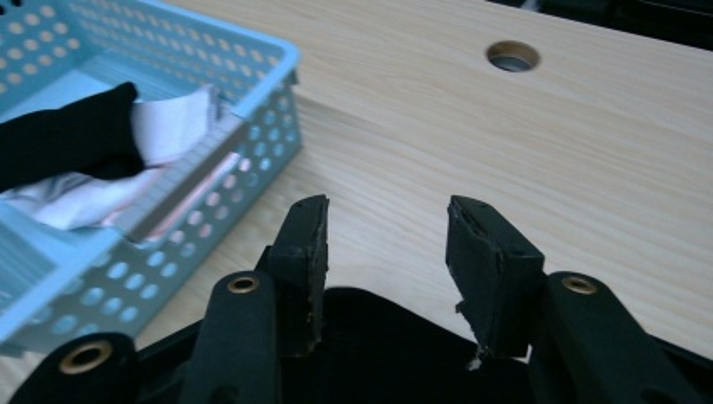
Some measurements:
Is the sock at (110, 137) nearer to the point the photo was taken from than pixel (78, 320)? no
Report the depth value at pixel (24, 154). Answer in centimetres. approx. 25.5 centimetres
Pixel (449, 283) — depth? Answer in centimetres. approx. 22.2 centimetres
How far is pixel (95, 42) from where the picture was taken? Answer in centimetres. approx. 36.1 centimetres
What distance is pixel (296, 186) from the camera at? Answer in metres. approx. 0.270 metres
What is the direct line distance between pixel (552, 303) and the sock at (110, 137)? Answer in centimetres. approx. 27.9 centimetres
